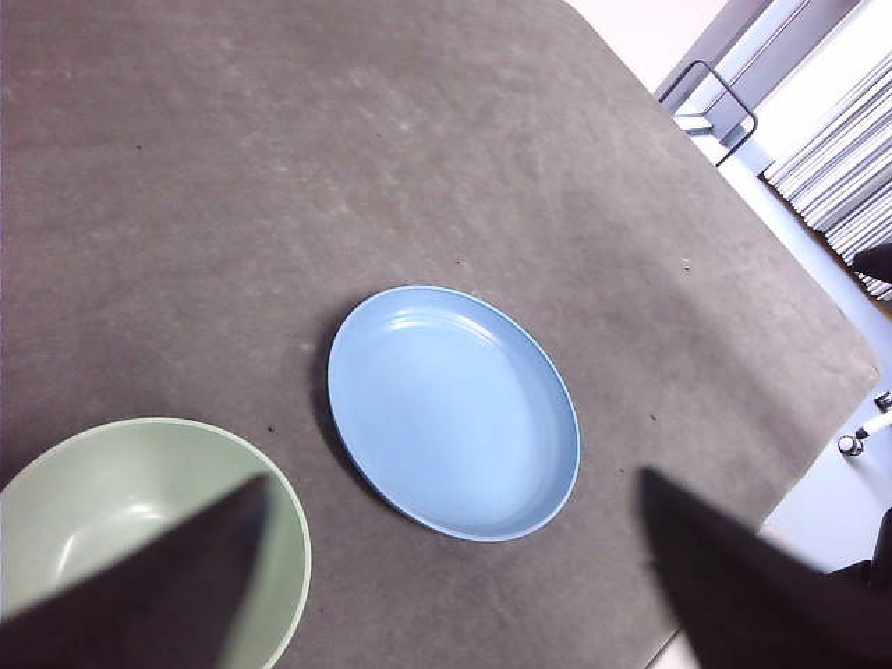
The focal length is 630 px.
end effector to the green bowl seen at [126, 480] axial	7 inches
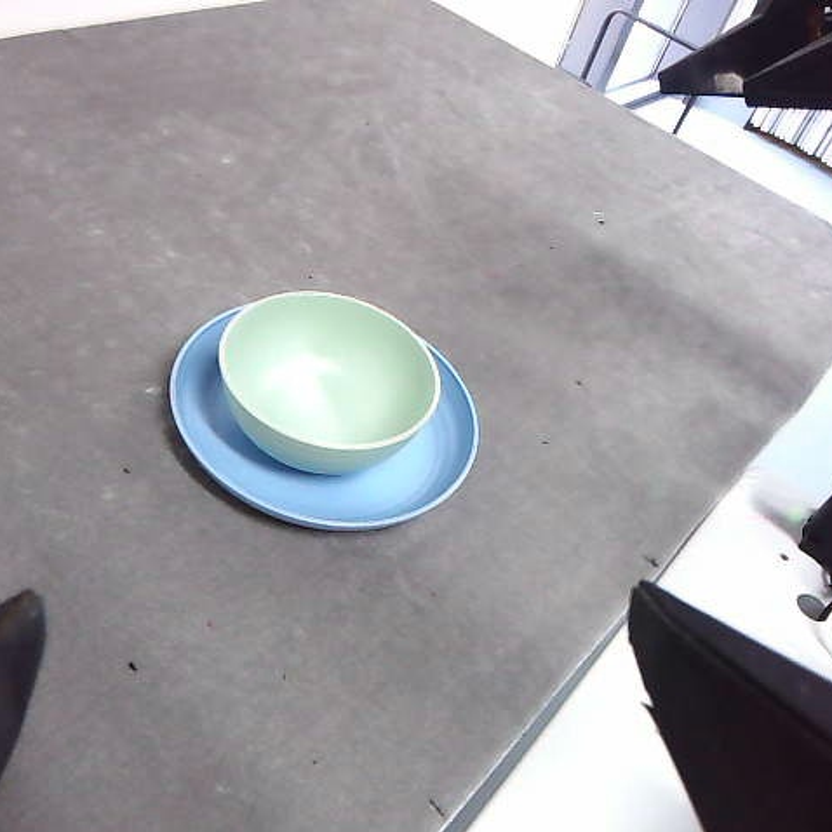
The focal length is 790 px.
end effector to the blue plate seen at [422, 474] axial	14 inches
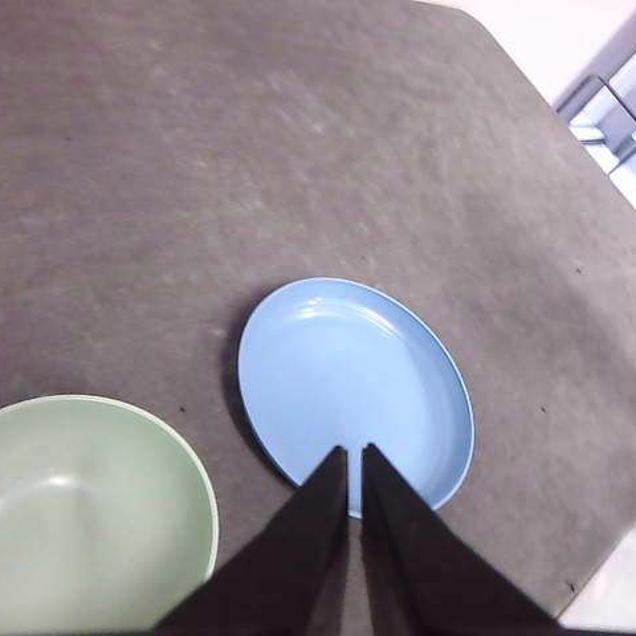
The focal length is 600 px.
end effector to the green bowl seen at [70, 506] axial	7 inches
